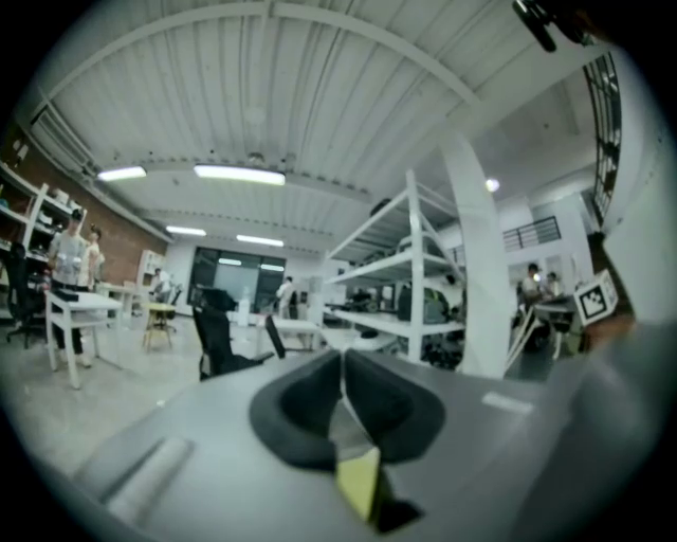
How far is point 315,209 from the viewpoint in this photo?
9.971ft

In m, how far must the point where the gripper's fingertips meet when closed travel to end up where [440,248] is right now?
1.01

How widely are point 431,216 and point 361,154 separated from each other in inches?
48.61

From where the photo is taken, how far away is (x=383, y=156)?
1.68m

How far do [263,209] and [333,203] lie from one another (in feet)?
4.96

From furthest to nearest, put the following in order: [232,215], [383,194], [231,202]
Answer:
[232,215]
[231,202]
[383,194]

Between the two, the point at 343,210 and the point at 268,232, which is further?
the point at 268,232

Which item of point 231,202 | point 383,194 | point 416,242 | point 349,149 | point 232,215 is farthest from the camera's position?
point 232,215

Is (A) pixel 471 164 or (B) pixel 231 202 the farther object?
(B) pixel 231 202

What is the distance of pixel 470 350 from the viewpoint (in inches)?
29.72

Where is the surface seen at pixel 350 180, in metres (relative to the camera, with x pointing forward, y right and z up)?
(2.168, 0.159, 1.366)

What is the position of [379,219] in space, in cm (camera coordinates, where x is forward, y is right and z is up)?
(124.4, 32.2, 43.0)

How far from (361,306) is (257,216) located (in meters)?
3.15

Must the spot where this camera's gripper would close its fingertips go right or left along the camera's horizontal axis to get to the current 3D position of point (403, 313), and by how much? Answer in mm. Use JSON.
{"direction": "right", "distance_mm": 454}

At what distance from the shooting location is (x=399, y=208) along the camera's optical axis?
1.10m

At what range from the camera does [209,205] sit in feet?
9.19

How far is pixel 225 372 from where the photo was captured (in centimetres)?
90.5

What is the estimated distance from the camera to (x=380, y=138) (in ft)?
4.69

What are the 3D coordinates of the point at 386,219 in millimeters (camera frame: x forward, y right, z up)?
(1288, 398, 448)

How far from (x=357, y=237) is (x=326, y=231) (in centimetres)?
251.9

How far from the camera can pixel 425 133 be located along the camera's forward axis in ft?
4.15

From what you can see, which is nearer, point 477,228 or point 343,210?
point 477,228

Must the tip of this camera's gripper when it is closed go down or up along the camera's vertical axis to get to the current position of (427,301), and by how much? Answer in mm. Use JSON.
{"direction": "down", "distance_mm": 134}

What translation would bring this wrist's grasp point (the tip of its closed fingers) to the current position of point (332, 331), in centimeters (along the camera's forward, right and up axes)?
(233.2, -12.5, -90.9)

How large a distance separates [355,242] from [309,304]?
3697 mm

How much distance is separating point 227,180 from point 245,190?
0.36 metres

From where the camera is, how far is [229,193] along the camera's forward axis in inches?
96.47
